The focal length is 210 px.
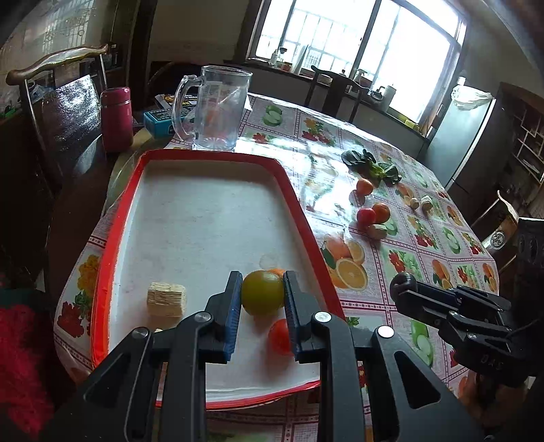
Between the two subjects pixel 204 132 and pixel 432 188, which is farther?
pixel 432 188

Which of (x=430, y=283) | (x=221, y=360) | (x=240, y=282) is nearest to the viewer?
(x=221, y=360)

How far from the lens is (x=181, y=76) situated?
1.30 meters

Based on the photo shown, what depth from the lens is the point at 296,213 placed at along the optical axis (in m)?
0.26

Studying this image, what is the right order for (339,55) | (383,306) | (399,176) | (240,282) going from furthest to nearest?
(339,55) → (399,176) → (383,306) → (240,282)

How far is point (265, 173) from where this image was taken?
0.32 metres

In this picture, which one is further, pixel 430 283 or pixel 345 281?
pixel 430 283

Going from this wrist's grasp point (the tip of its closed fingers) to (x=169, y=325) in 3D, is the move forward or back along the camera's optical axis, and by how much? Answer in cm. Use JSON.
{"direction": "forward", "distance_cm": 1.9}

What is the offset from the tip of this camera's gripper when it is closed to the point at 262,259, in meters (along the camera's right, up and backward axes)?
(0.002, -0.004, -0.091)

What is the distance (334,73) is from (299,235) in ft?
4.93

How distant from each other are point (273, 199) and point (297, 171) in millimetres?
110

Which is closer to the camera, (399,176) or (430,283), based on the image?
(430,283)

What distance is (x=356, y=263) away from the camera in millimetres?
252

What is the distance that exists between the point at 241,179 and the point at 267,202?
5.7 cm

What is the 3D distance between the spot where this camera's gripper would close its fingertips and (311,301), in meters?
0.04

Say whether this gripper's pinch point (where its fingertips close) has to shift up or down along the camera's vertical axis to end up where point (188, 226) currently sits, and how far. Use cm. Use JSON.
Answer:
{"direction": "up", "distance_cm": 3.1}

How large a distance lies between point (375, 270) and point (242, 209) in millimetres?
199

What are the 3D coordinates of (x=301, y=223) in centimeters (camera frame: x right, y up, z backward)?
(4.7, -0.1, -24.7)

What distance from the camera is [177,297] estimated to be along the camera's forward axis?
0.14 m

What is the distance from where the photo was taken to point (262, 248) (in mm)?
231

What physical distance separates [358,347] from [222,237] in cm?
18.6

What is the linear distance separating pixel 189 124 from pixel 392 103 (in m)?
1.88

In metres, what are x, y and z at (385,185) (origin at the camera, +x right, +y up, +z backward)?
(0.303, 0.091, -0.443)

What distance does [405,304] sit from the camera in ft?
0.39

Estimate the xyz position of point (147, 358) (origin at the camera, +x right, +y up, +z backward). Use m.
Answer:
(-0.041, -0.049, -0.056)

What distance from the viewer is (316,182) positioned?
0.36 meters

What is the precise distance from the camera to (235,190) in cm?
28.8
